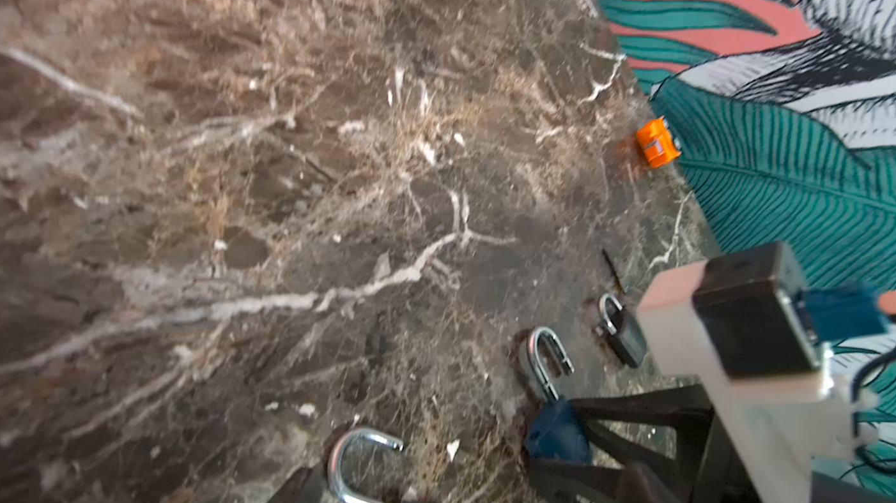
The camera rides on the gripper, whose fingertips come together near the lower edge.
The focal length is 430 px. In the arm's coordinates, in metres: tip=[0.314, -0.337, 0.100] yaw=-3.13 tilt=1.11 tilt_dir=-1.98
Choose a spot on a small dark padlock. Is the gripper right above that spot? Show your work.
Small dark padlock: at (621, 329)
Going straight down, the gripper lands at: (306, 491)
Offset right in the image ≈ 0.204 m
Offset up in the image ≈ 0.093 m
Image right, in the arm's axes = (cos(yaw), sin(yaw)) = (cos(-3.13), sin(-3.13)) = (-1.000, -0.012)
Image up, in the arm's axes = (-sin(yaw), cos(yaw)) = (0.012, -1.000)
Move = offset right × image right + offset up × image up = 0.204 × (-1.000, -0.012) + 0.093 × (0.012, -1.000) = (-0.203, -0.095) m
New position = tip + move = (0.314, -0.337) + (-0.203, -0.095) = (0.111, -0.432) m
Length of the move = √((-0.203)² + (-0.095)²) = 0.224 m
Lined up (within 0.02 m)? 0.224 ≥ 0.02, so no
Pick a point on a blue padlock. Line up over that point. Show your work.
Blue padlock: at (557, 440)
Going straight down, the gripper lands at: (306, 491)
Offset right in the image ≈ 0.124 m
Offset up in the image ≈ 0.021 m
Image right, in the arm's axes = (cos(yaw), sin(yaw)) = (cos(-3.13), sin(-3.13)) = (-1.000, -0.012)
Image up, in the arm's axes = (-sin(yaw), cos(yaw)) = (0.012, -1.000)
Move = offset right × image right + offset up × image up = 0.124 × (-1.000, -0.012) + 0.021 × (0.012, -1.000) = (-0.124, -0.022) m
New position = tip + move = (0.314, -0.337) + (-0.124, -0.022) = (0.190, -0.359) m
Length of the move = √((-0.124)² + (-0.022)²) = 0.126 m
Lined up before the move (within 0.02 m)? 0.126 ≥ 0.02, so no
